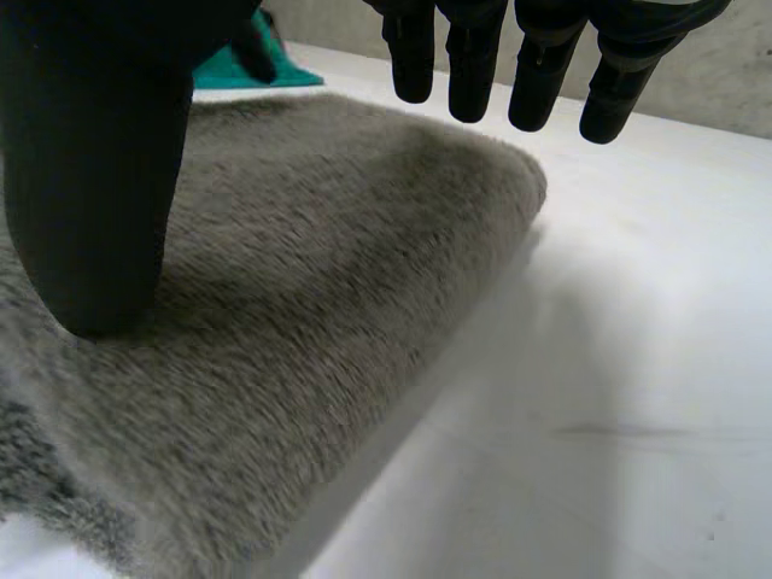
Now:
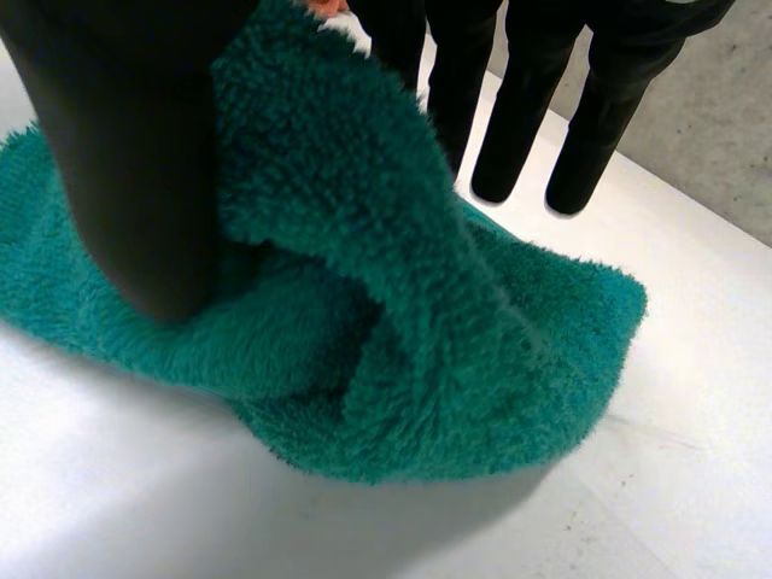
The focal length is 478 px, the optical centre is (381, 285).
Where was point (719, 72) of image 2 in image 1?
out of view
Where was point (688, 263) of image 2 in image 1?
[707, 195]
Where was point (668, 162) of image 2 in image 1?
[650, 94]
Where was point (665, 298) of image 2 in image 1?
[691, 245]
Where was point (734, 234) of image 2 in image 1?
[751, 145]
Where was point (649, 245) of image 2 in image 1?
[654, 189]
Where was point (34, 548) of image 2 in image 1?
out of view
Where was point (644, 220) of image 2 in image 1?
[641, 163]
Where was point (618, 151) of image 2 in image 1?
hidden
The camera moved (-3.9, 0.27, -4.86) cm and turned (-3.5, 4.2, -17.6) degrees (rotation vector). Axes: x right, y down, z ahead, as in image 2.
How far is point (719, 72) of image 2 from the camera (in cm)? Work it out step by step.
Same point in image 1: out of view, so can't triangulate
Depth by eye ≈ 54.0 cm
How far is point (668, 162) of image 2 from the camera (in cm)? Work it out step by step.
Same point in image 1: (650, 94)
Lens distortion: small
Without the rotation = (650, 94) rotated by (3.5, -4.2, 17.6) degrees = (659, 153)
Disparity in x = 659 - 668 = -9 px, too small to triangulate
Depth by eye ≈ 59.6 cm
